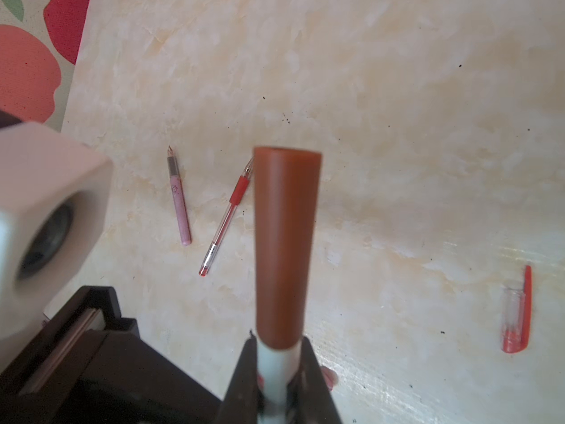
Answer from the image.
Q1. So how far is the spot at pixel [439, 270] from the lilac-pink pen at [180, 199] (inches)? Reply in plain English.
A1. About 11.1 inches apart.

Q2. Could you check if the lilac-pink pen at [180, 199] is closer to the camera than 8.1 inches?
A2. nope

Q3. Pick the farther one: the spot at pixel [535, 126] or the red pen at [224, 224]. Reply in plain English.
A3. It would be the red pen at [224, 224].

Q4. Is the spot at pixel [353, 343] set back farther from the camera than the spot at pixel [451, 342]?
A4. yep

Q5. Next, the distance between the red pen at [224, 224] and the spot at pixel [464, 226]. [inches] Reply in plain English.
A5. Best guess: 8.7 inches.

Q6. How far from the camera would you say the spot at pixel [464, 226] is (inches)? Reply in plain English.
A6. 8.6 inches or so.

